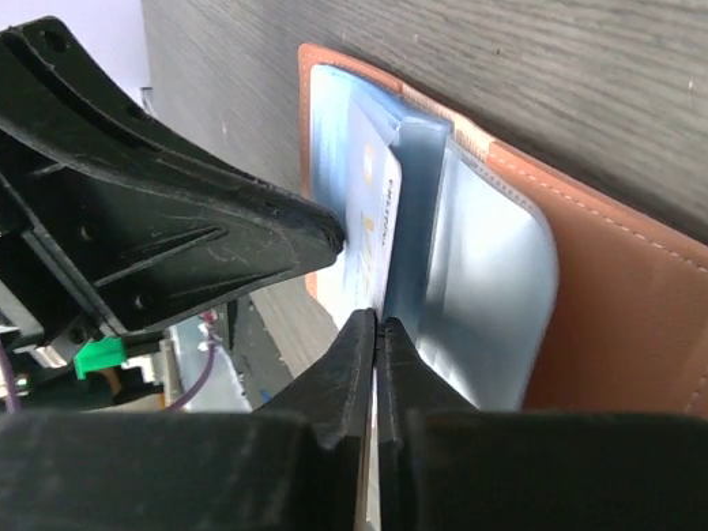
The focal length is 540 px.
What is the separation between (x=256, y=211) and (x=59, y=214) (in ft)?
0.201

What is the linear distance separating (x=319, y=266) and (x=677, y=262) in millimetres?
117

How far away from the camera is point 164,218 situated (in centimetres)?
17.4

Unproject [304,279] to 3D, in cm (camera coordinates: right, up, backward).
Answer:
(-2.3, -0.7, -25.6)

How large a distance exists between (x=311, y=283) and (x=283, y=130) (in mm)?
71

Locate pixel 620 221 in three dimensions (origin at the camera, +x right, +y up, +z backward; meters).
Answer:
(0.044, 0.007, -0.086)

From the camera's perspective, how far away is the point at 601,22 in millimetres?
88

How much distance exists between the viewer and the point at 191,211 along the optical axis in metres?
0.171

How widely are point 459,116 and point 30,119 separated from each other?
12.1cm

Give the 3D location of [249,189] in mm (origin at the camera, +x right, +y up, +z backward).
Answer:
(-34, 25, -176)

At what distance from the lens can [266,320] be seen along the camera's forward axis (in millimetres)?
341

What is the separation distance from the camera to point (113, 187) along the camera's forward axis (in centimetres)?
16.9

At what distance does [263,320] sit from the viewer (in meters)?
0.345

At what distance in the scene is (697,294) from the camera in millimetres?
77

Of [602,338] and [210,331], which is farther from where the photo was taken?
[210,331]

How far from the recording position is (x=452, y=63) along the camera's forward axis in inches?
4.96

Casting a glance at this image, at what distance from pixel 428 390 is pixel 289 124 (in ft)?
0.562

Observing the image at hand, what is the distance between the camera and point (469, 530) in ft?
0.098

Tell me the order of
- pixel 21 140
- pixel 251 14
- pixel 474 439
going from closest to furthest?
1. pixel 474 439
2. pixel 21 140
3. pixel 251 14

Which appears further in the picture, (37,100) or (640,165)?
(37,100)

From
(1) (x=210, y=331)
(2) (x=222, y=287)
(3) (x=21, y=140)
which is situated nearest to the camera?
(3) (x=21, y=140)

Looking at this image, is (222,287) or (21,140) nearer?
(21,140)

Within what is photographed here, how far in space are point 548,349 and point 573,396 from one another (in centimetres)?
1.1
